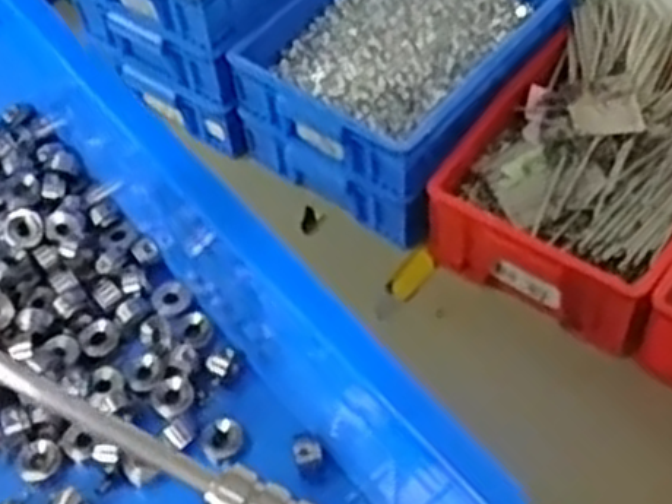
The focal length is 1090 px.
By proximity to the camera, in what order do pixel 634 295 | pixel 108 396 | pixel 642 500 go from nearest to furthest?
pixel 108 396 → pixel 634 295 → pixel 642 500

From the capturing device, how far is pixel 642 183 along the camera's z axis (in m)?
1.396

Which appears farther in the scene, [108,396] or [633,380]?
[633,380]

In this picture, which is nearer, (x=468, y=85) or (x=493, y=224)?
(x=493, y=224)

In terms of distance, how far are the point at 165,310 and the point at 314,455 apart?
0.363 feet

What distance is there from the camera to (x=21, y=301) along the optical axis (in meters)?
0.539

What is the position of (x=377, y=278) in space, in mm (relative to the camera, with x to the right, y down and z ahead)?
(59, 37, 1540)

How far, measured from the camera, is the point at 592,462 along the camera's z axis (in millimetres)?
1437

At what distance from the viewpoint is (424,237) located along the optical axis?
149.8 cm

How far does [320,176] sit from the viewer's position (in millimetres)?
1557

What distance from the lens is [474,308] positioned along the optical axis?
57.86 inches

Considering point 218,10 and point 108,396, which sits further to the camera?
point 218,10

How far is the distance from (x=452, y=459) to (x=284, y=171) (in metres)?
1.255

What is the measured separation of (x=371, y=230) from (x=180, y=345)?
105.3cm

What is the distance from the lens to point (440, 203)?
4.673ft

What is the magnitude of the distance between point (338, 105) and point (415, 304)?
0.295 meters

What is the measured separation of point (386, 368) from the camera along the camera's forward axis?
1.314ft

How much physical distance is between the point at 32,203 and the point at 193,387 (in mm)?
142

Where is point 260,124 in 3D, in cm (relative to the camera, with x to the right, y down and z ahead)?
(-10.8, -18.2, 156.3)

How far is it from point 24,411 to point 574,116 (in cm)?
114.5

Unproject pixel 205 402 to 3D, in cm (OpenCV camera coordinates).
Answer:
(-6.0, 6.9, 50.6)

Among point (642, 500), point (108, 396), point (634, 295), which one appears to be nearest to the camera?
point (108, 396)

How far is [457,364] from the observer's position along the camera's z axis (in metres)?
1.495
